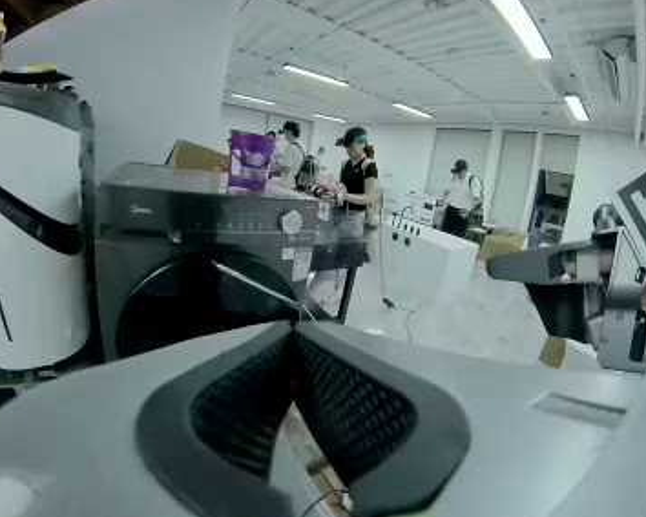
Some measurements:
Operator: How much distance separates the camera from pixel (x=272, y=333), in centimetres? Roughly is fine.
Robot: 11 cm
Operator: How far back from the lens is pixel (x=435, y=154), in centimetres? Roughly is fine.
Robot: 583 cm
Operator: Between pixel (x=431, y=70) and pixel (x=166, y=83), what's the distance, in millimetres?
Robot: 3711 mm
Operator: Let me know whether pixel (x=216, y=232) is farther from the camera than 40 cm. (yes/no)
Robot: Yes
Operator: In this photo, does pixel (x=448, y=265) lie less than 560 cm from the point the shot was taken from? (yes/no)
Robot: Yes
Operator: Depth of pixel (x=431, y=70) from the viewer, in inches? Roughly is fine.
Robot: 134 in
